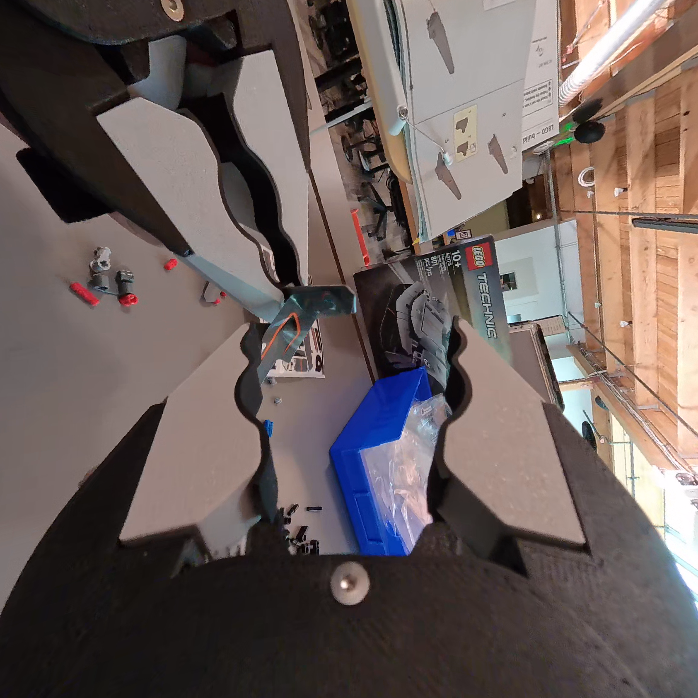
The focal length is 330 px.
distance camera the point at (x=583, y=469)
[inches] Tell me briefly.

The depth of the point at (x=583, y=469) is 2.8 in.

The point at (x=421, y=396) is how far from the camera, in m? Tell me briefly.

Along the camera's viewing axis, the point at (x=421, y=396) is 0.670 m out.

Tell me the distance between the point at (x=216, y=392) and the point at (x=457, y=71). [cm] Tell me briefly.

From the point at (x=216, y=392) to the point at (x=457, y=71) it is 44.9 cm.

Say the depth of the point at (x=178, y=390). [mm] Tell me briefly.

The z-distance from the camera to the point at (x=178, y=390) is 92 mm.

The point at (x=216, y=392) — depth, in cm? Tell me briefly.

From the lens, the point at (x=216, y=392) is about 9.1 cm away.

